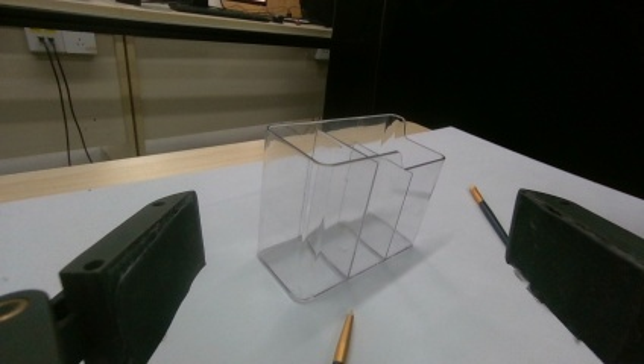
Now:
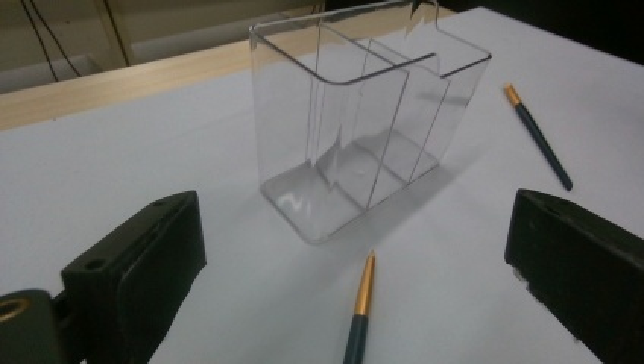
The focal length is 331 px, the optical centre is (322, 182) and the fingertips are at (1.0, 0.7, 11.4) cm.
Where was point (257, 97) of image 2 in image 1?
[264, 182]
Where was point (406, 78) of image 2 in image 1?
[376, 167]
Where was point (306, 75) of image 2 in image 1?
[305, 160]
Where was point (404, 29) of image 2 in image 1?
[380, 140]
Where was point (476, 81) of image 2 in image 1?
[435, 178]
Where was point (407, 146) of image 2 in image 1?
[382, 227]
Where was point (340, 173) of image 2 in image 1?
[326, 246]
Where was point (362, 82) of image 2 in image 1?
[344, 166]
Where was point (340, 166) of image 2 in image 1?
[326, 239]
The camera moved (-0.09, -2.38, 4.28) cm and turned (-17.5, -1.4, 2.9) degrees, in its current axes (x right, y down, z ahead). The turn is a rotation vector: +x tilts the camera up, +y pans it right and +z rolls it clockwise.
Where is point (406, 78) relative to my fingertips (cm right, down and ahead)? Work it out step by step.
Match in image 1: (376, 167)
Lens distortion: small
Corrected for the turn = (376, 167) rotated by (17.5, 1.4, -2.9) degrees = (385, 57)
Disparity in x = 385 - 406 = -21 px
Pixels from centre = 385 - 322 = 63 px
Depth = (focal length * move right - pixels from centre * move ahead) / disparity = (331 * (-0.09) - 63 * 4.28) / (-21) = (-29.79 - 269.64) / (-21) = -299.43 / (-21) = 14.3 cm
Right of the camera = (x - centre x) * depth / focal length = (406 - 322) * 14.3 / 331 = 3.6 cm
Down from the camera = (y - centre y) * depth / focal length = (78 - 182) * 14.3 / 331 = -4.5 cm
Offset = (right, down, depth) - fingertips = (3.6, -4.5, 14.3) - (1.0, 0.7, 11.4) = (2.6, -5.2, 2.9) cm
Is that point where the fingertips would close? no
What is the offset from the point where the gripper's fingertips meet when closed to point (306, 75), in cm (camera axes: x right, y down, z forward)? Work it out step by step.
Match in image 1: (305, 160)
Lens distortion: small
Corrected for the turn = (305, 160) rotated by (17.5, 1.4, -2.9) degrees = (308, 54)
Disparity in y = 54 - 75 = -21 px
Pixels from centre = 54 - 182 = -128 px
Depth = (focal length * move down - pixels from centre * move ahead) / disparity = (331 * (-2.38) - (-128) * 4.28) / (-21) = (-787.78 - (-547.84)) / (-21) = -239.94 / (-21) = 11.4 cm
Right of the camera = (x - centre x) * depth / focal length = (306 - 322) * 11.4 / 331 = -0.6 cm
Down from the camera = (y - centre y) * depth / focal length = (75 - 182) * 11.4 / 331 = -3.7 cm
Offset = (right, down, depth) - fingertips = (-0.6, -3.7, 11.4) - (1.0, 0.7, 11.4) = (-1.6, -4.4, 0.0) cm
Is that point where the fingertips would close? no
